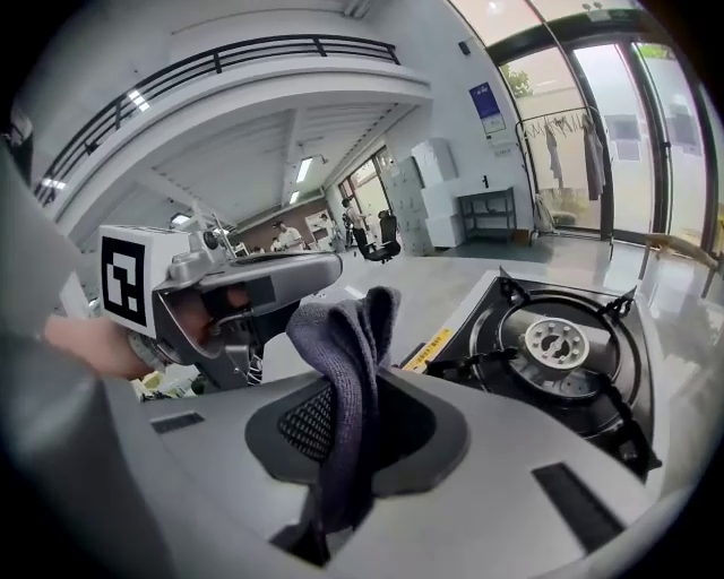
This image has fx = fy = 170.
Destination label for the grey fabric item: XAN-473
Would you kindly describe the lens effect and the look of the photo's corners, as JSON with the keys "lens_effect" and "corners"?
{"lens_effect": "strong fisheye distortion", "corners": "dark"}

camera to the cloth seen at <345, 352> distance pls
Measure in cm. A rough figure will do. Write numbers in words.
Eight centimetres.

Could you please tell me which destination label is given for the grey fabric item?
The destination label for the grey fabric item is XAN-473.

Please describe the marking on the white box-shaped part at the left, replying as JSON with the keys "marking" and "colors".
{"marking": "square fiducial-style marker", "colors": ["black", "white"]}

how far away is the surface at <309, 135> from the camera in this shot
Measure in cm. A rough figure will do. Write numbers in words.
Two hundred twenty-four centimetres.

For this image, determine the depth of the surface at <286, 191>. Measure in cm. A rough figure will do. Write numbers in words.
Four hundred thirty-seven centimetres.

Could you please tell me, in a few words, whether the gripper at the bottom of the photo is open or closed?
Closed on the fabric

